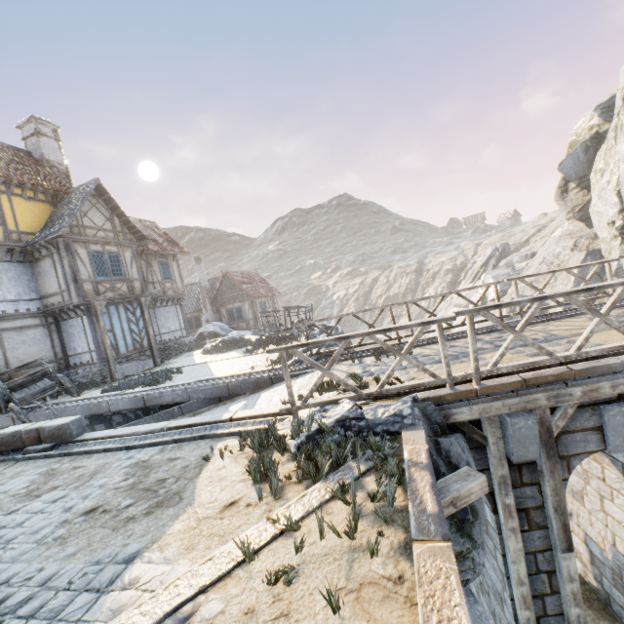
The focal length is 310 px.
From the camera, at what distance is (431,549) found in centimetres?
231

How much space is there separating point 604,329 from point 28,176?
22.4m

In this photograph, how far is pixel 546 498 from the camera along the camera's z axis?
491cm

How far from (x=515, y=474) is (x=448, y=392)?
1793mm

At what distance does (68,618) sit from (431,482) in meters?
3.23

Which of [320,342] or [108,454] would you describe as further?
[108,454]

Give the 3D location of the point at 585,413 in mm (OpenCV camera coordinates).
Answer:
(4277, 1593, 4879)

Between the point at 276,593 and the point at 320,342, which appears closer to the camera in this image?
the point at 276,593

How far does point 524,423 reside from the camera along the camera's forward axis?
4.65 meters

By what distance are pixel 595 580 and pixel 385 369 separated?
24.6ft

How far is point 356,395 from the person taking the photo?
16.3 ft

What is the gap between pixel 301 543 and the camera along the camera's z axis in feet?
8.57

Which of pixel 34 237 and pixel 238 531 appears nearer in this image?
pixel 238 531

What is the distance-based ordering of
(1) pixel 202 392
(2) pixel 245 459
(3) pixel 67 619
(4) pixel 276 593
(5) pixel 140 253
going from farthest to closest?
1. (5) pixel 140 253
2. (1) pixel 202 392
3. (2) pixel 245 459
4. (3) pixel 67 619
5. (4) pixel 276 593

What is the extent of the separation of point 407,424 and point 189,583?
9.69 feet

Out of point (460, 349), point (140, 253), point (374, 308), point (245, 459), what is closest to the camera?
point (245, 459)

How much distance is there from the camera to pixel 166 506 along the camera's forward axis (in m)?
3.71

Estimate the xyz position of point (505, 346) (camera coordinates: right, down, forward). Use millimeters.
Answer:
(2971, 531, 4789)

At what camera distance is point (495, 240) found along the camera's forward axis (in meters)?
60.0

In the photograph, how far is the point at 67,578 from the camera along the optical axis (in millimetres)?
2885

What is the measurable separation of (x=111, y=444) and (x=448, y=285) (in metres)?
52.5

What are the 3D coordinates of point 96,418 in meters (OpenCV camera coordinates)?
(-7.68, 3.80, 11.10)

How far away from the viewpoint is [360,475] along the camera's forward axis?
343 cm
